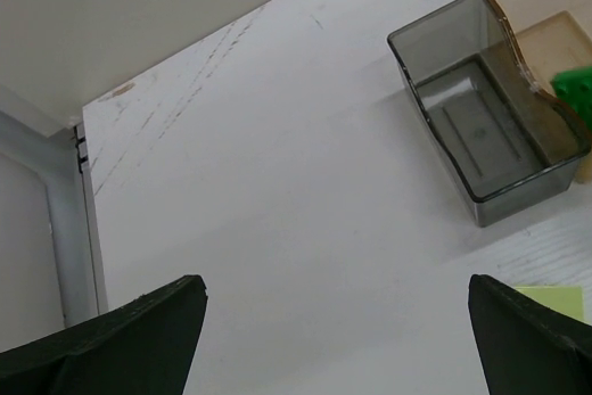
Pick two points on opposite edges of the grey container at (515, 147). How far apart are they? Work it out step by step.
Real size ≈ 16.6 cm
Edge pixels: (443, 6), (543, 199)
Size in pixels = sqrt((543 - 443)^2 + (199 - 6)^2) = 217 px
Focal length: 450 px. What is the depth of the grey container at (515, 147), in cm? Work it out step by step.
Distance = focal length * real size / size in pixels = 450 * 16.6 / 217 = 34.4 cm
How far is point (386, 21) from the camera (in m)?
0.43
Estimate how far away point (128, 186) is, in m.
0.46
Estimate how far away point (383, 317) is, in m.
0.34
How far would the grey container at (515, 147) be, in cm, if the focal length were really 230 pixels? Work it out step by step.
Distance = focal length * real size / size in pixels = 230 * 16.6 / 217 = 17.6 cm
